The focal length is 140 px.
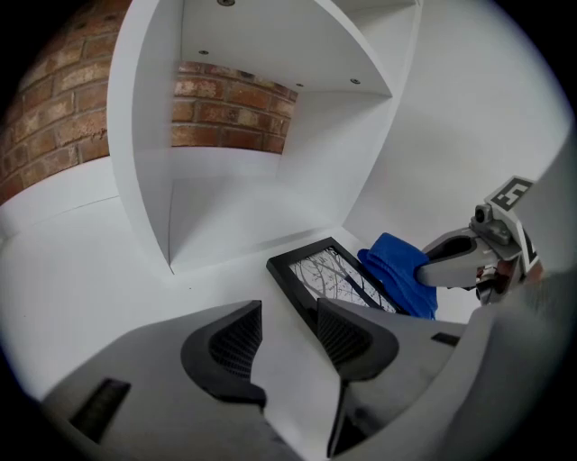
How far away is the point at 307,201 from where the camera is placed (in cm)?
29.4

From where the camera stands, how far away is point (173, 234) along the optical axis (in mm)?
123

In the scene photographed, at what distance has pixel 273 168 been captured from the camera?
35.3 cm

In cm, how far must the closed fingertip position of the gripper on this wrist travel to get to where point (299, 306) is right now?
1.4

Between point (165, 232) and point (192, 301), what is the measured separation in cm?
7.3

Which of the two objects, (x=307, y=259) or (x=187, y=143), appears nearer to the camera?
(x=307, y=259)

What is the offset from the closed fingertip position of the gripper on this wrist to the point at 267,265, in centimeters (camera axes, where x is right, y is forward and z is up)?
(-3.1, 3.0, 1.7)

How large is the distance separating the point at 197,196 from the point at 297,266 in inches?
7.45

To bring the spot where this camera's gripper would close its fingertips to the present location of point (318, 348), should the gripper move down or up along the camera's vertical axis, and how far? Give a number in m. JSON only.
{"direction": "down", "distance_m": 0.044}

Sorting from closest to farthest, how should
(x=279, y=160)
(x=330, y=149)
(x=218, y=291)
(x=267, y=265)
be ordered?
(x=218, y=291), (x=267, y=265), (x=330, y=149), (x=279, y=160)

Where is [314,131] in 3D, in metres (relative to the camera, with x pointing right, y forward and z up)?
(0.051, 0.245, 0.206)

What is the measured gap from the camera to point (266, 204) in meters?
0.230

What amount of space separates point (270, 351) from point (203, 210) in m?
0.183

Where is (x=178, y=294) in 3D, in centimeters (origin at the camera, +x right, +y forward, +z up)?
(-9.2, 8.9, -5.4)

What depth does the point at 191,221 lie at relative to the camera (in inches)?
5.82

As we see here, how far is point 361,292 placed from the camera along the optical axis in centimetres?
13.8

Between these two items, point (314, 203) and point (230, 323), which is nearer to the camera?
point (230, 323)

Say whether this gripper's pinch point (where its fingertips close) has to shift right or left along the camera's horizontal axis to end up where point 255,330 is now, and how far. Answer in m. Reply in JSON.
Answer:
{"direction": "left", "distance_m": 0.035}

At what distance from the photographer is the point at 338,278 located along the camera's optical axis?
0.482ft

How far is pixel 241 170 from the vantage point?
12.00 inches

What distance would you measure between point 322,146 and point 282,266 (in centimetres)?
24.0

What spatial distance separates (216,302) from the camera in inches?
3.88

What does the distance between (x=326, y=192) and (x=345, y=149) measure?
88 mm

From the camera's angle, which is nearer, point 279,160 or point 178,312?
point 178,312

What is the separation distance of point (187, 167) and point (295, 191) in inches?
9.68

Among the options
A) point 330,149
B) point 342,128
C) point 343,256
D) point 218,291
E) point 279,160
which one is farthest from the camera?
point 279,160

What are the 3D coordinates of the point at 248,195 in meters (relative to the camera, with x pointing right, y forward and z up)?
(-0.075, 0.240, 0.063)
